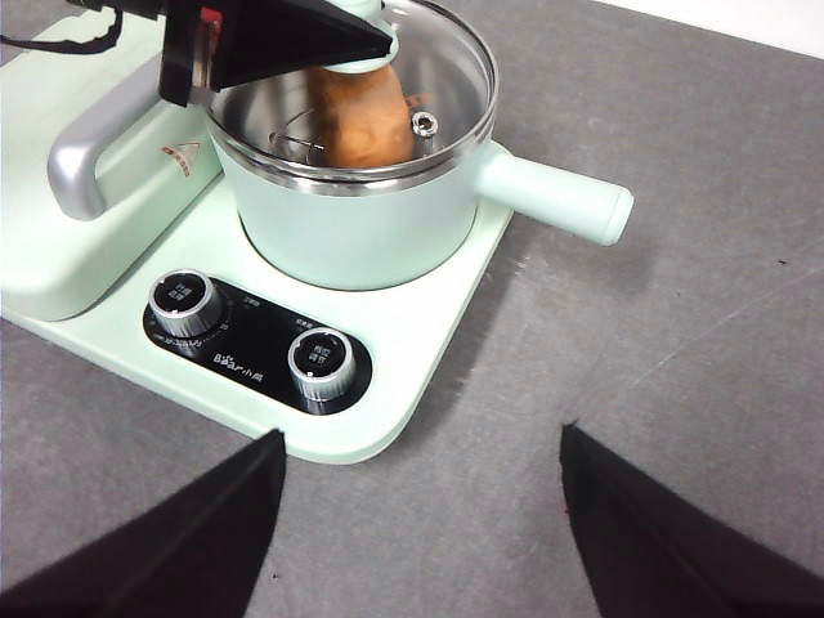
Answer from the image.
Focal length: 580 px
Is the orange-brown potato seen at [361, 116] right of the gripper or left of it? left
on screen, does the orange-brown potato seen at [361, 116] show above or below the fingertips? above
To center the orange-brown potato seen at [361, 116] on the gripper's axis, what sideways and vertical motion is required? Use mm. 33 mm to the left and 55 mm up
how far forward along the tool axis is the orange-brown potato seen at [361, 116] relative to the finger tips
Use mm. 219 mm
